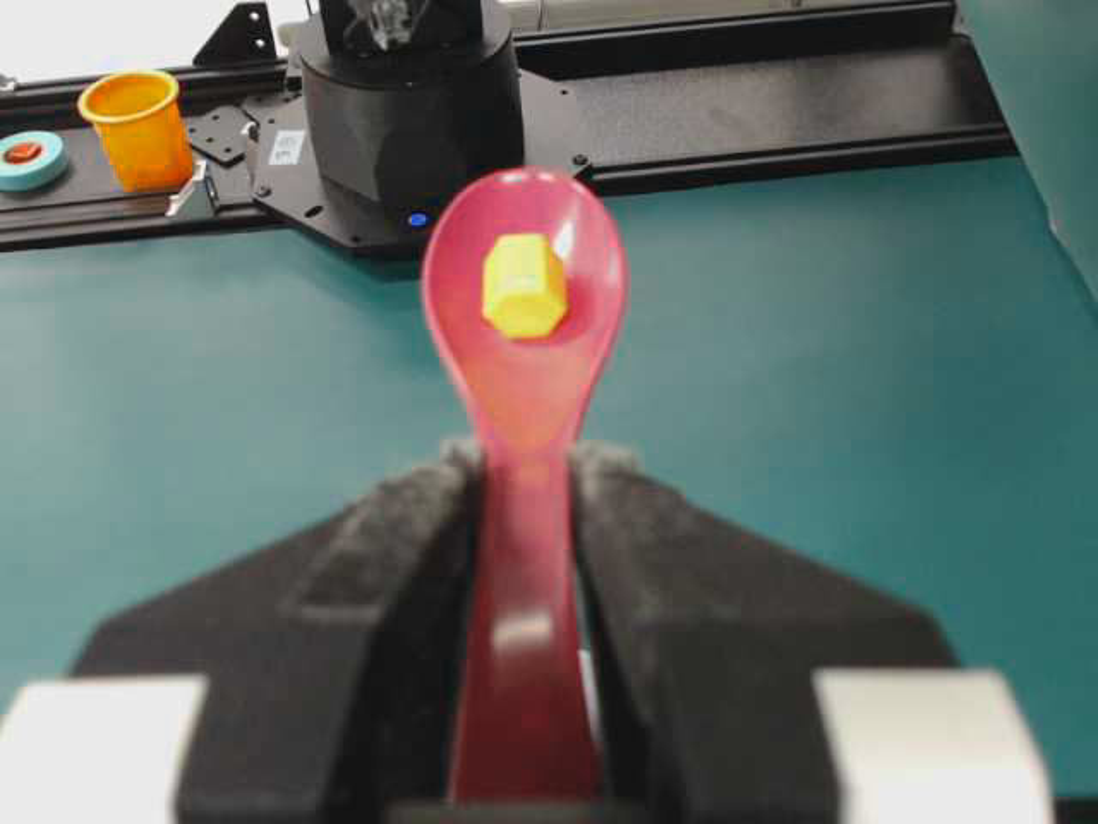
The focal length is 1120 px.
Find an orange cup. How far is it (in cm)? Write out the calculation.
Pixel: (138, 122)
Opposite edges: (123, 72), (147, 191)
Span in the image = √((147 - 123)² + (191 - 72)²) = 121 px
Real span ≈ 7.2 cm
Depth = focal length × real span / span in the image = 1120 × 7.2 / 121 = 66.6 cm
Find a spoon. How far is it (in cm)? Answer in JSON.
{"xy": [518, 344], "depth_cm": 17.3}
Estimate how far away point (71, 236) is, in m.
0.626
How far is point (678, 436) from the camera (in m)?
0.518
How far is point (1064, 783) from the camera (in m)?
0.397
